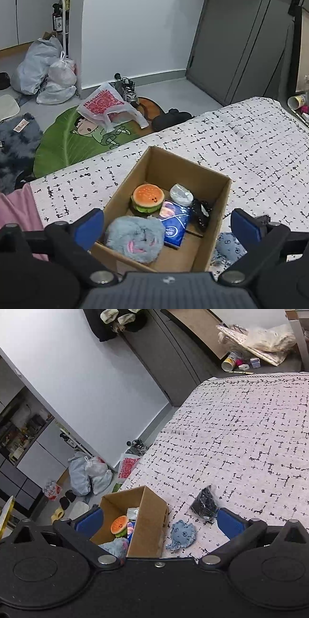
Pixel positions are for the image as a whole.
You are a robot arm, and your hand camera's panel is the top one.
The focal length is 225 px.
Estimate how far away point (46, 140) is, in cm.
103.6
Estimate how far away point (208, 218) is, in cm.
37.4
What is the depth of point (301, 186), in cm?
50.0
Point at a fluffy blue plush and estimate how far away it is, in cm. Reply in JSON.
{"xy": [135, 235], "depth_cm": 28.9}
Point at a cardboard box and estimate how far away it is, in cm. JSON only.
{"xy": [209, 172], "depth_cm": 37.2}
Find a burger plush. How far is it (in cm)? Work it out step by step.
Pixel: (147, 194)
Opposite edges: (140, 212), (154, 185)
Size in pixels = √((154 − 140)² + (212 − 185)²) = 30 px
Actual size ≈ 5.4 cm
Depth = focal length × actual size ÷ size in pixels = 225 × 5.4 ÷ 30 = 40.5 cm
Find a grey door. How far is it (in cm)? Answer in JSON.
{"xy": [239, 26], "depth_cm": 125.4}
